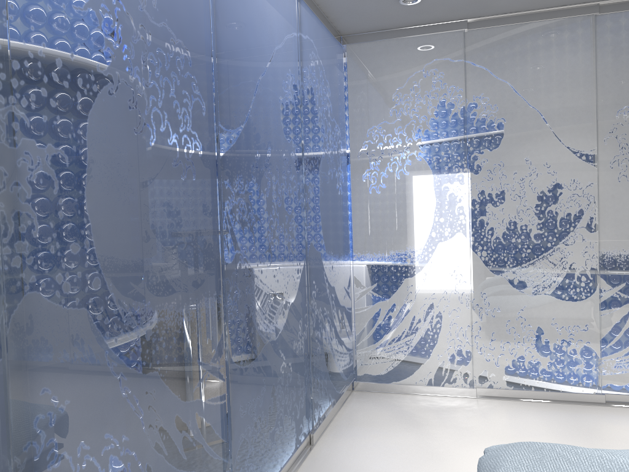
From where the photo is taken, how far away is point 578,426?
342 cm

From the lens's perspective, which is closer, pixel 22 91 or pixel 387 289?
pixel 22 91

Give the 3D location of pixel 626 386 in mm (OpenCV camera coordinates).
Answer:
(2149, 1035, 3755)

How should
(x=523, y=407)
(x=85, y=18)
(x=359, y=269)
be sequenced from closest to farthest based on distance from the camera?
(x=85, y=18), (x=523, y=407), (x=359, y=269)

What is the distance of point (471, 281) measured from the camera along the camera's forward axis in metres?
4.00

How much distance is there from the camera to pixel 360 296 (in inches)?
166

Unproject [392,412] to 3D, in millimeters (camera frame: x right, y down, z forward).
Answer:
(544, 1223, 3786)

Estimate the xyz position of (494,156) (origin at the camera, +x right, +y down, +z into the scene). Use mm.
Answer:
(1292, -572, 3917)

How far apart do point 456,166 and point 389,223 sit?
0.64m

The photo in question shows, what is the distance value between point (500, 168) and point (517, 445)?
7.72ft

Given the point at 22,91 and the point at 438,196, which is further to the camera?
the point at 438,196

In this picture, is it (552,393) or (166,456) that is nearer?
(166,456)

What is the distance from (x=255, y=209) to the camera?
2.57 meters

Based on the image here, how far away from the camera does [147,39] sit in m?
1.80

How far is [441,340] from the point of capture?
4058 mm

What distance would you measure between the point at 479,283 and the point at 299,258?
1.54 meters

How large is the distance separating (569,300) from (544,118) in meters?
1.28

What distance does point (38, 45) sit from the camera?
4.43 feet

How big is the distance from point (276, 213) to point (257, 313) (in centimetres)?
56

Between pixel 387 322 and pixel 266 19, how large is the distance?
2394 millimetres

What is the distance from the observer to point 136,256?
171cm

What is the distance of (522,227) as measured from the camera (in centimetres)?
388

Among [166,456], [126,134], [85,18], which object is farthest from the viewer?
[166,456]
